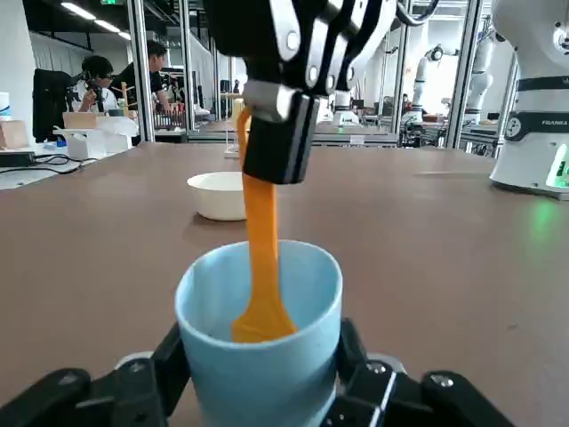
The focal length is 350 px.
If the end effector wanted to touch the orange brush at (x=260, y=257), how should it shift along each of its own axes? Round it. Answer in a sentence. Answer: The fingertips will meet the orange brush at (x=260, y=257) after a gripper-frame move of 0 cm to the left, 4 cm up and 1 cm back.
If the end effector wanted to touch the plate at (x=219, y=194), how should it shift along each of its own axes? Round it. Answer in a sentence. Answer: The fingertips will meet the plate at (x=219, y=194) after a gripper-frame move of 8 cm to the left, 4 cm up and 29 cm forward.
